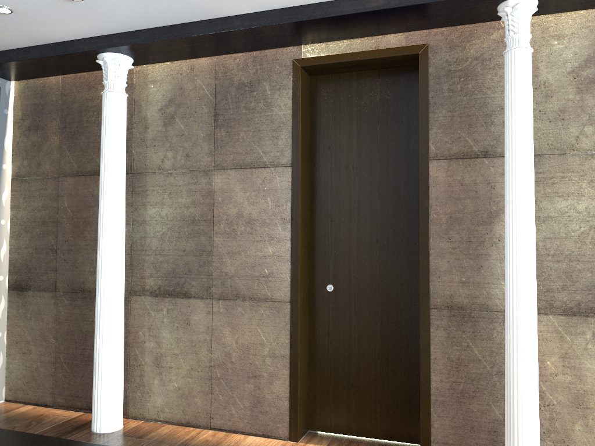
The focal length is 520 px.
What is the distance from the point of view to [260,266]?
3.87 meters

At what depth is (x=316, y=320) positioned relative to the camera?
3.95 meters

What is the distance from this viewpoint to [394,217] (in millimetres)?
3793

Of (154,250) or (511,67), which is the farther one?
(154,250)

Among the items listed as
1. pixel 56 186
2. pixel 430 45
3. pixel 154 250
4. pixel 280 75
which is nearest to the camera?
pixel 430 45

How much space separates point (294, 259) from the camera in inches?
149

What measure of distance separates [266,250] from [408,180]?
1166 millimetres

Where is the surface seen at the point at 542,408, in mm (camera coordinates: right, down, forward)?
(1529, 1156, 3209)

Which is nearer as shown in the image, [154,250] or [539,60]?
[539,60]

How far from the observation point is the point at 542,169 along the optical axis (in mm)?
3269

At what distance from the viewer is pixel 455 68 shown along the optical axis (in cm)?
347

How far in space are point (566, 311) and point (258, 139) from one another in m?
2.40

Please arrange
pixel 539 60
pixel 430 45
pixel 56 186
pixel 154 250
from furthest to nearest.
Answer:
pixel 56 186 > pixel 154 250 > pixel 430 45 > pixel 539 60

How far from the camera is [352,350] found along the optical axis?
3.85m

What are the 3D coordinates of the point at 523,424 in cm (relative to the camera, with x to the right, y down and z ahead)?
(130, 116, 296)

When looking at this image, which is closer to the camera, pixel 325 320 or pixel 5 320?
pixel 325 320

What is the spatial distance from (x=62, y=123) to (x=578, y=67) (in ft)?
13.3

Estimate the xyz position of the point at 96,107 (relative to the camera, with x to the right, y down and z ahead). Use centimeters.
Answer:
(-173, -99, 442)

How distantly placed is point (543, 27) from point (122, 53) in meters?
3.01

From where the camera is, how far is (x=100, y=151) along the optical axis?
159 inches

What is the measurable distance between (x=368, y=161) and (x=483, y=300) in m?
1.29

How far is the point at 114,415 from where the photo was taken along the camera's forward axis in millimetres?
3913

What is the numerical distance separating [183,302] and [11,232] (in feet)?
6.15
